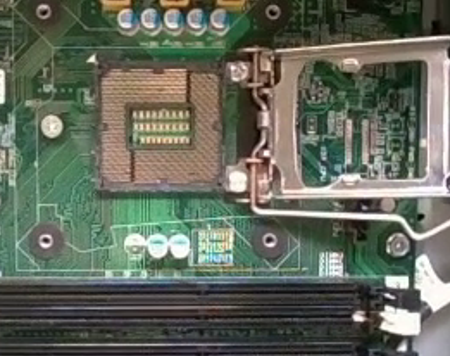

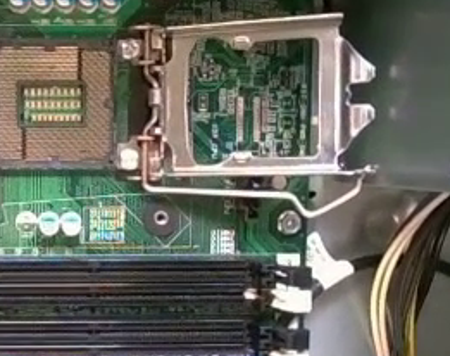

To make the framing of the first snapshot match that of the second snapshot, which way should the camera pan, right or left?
right
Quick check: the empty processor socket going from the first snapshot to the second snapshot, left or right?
left
